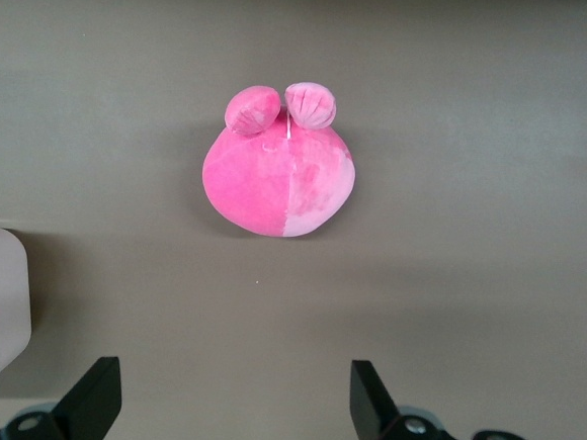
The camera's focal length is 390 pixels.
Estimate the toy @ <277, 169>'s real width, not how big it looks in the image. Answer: It's about 17.6 centimeters across.
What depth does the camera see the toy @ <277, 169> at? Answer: Close to 42.1 centimeters.
